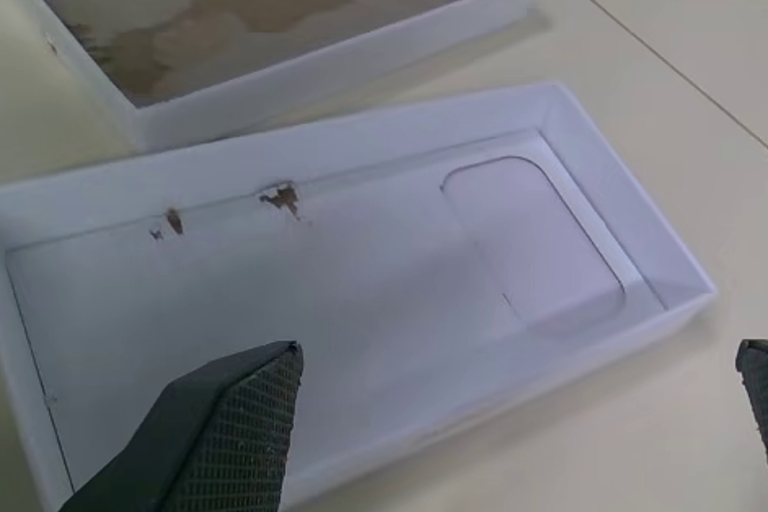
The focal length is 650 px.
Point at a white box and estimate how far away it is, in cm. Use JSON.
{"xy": [468, 255], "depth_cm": 22.6}
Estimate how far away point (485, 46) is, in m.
0.287
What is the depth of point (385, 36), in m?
0.249
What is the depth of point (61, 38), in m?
0.207
